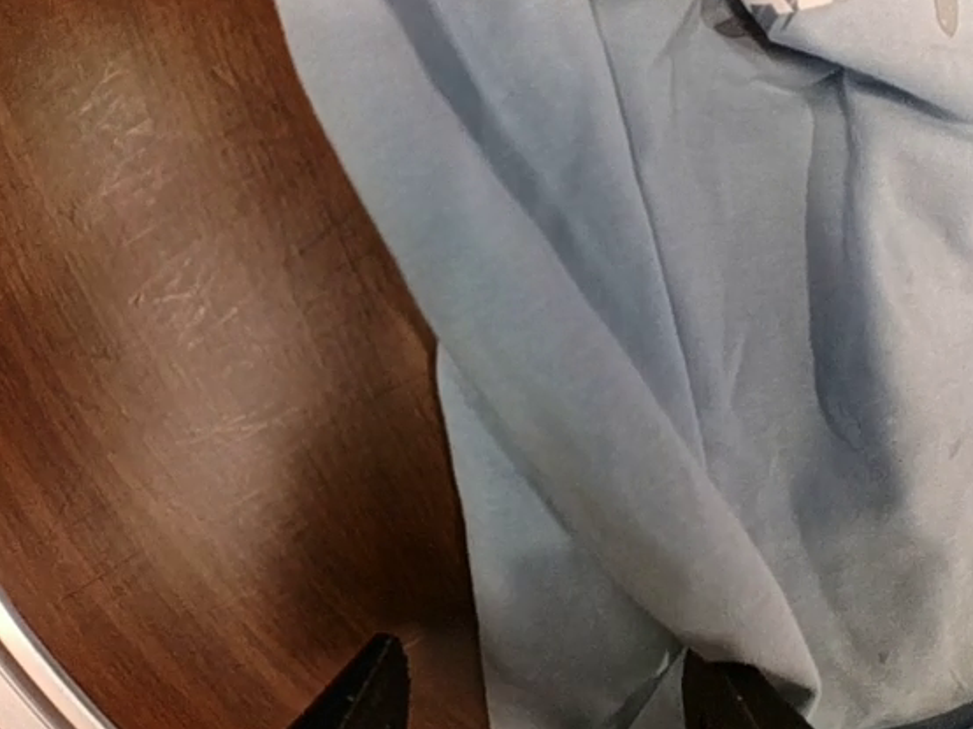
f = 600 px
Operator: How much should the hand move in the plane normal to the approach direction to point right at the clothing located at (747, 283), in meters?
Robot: right by 0.036 meters and up by 0.057 meters
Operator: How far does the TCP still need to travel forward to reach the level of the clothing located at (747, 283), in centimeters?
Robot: around 3.4 centimeters
